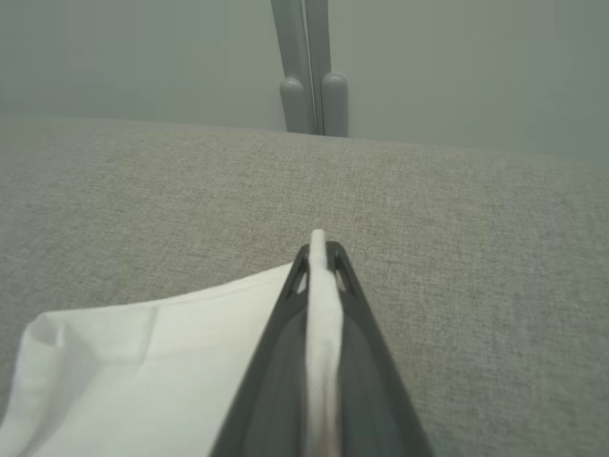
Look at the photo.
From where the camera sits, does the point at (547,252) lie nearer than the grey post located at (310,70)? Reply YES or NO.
YES
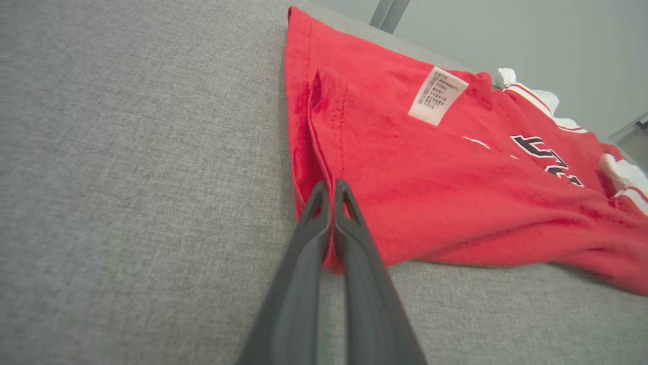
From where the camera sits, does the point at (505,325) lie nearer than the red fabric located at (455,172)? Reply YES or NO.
YES
